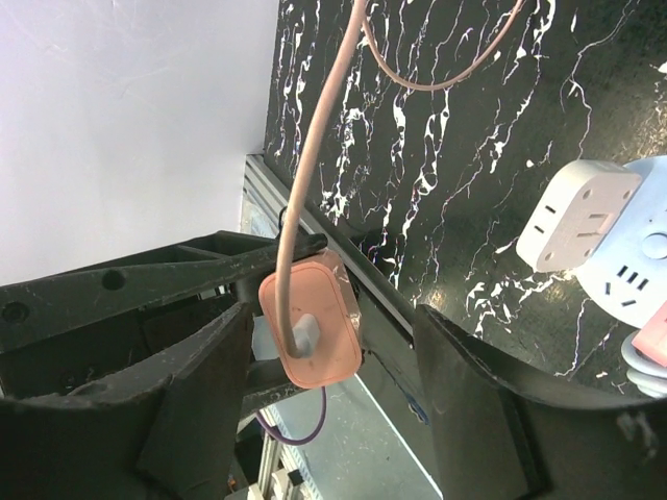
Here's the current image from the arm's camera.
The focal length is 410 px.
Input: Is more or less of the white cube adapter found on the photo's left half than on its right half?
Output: Less.
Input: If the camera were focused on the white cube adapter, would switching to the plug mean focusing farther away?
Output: No.
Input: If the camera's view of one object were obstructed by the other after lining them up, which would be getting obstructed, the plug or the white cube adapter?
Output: The white cube adapter.
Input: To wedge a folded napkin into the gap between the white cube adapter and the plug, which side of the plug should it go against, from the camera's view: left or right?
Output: Right.
